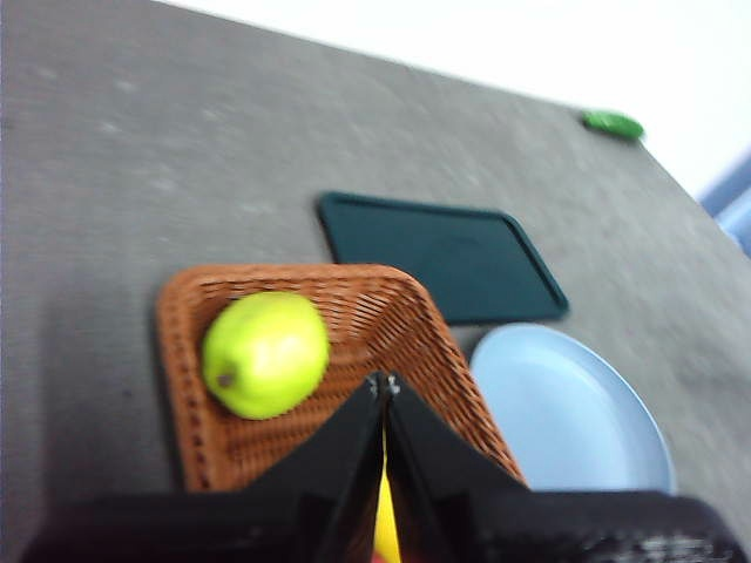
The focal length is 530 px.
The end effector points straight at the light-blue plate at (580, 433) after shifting 0.174 metres right and 0.220 metres down.
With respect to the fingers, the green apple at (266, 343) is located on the left.
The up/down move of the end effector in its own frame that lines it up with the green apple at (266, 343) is 0.064 metres down.
